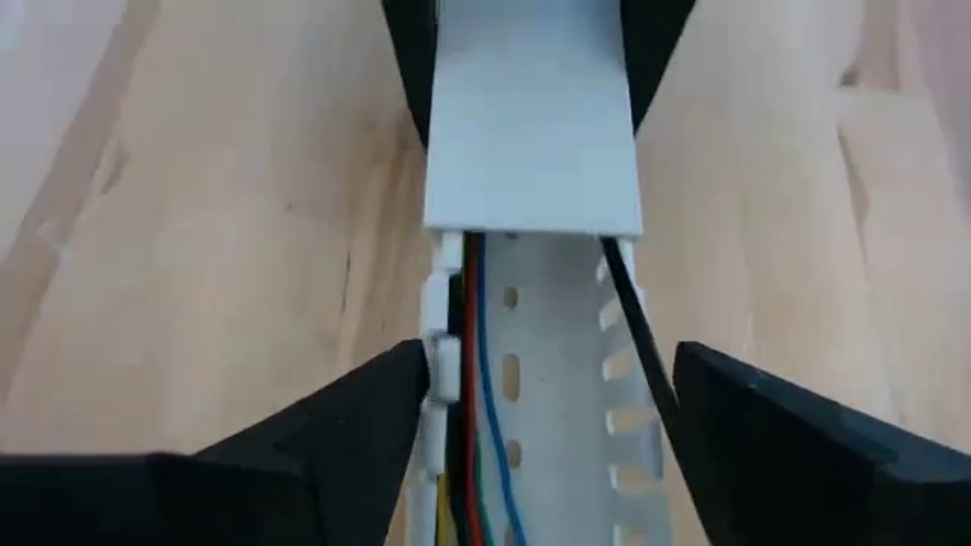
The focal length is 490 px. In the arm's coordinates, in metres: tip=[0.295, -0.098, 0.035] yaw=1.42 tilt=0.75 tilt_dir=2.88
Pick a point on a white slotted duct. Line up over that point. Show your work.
White slotted duct: at (569, 470)
Spot straight below the gripper: (516, 387)
Offset right in the picture ~ 0.014 m
Offset up in the picture ~ -0.022 m
Picture right, in the arm's axes = (cos(yaw), sin(yaw)) = (cos(1.42), sin(1.42)) = (0.150, 0.989)
Picture up, in the arm's axes = (-sin(yaw), cos(yaw)) = (-0.989, 0.150)
Move = offset right * picture right + offset up * picture up = 0.014 * (0.150, 0.989) + (-0.022) * (-0.989, 0.150) = (0.024, 0.011) m
New position = tip + move = (0.295, -0.098) + (0.024, 0.011) = (0.319, -0.087) m
Distance to move = sqrt(0.024**2 + 0.011**2) = 0.026 m
Lined up before moving (within 0.02 m)? 0.026 >= 0.02, so no
